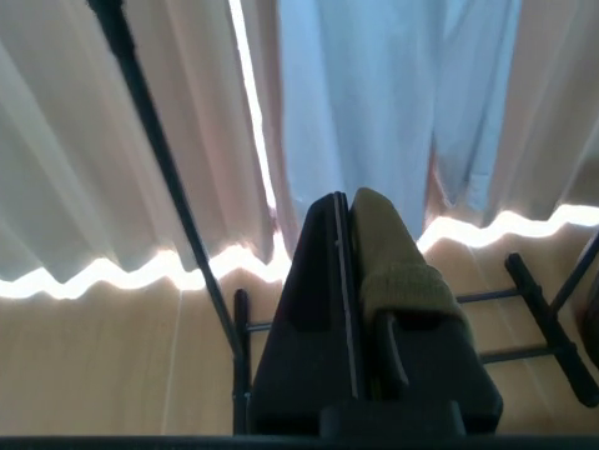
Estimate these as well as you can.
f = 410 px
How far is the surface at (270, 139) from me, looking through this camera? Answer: ~33.6 inches
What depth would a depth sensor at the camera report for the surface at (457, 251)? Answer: ~43.3 inches
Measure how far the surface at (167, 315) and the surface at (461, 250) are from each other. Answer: ~31.8 inches
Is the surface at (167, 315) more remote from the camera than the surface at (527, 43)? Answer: Yes
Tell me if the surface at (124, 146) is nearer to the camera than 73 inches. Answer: Yes
